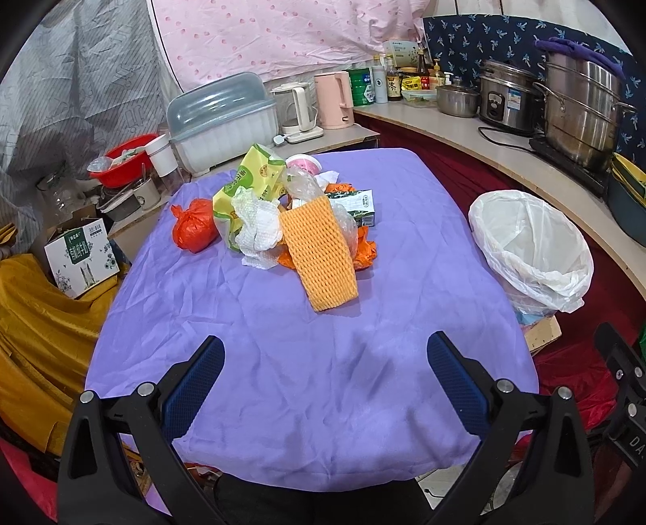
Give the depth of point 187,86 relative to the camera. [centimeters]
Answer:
About 68.5 centimeters
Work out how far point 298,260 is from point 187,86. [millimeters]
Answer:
About 939 millimeters
